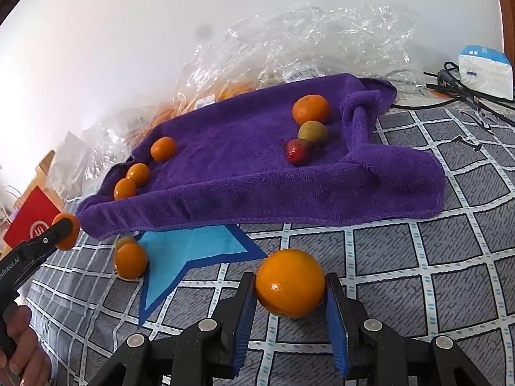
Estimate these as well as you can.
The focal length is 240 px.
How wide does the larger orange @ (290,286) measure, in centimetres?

Around 3.2 centimetres.

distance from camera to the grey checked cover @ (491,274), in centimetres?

Around 9.8 centimetres.

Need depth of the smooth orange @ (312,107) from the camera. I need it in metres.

Around 0.232 metres.

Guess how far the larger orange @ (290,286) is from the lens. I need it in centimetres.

Around 10.1 centimetres.

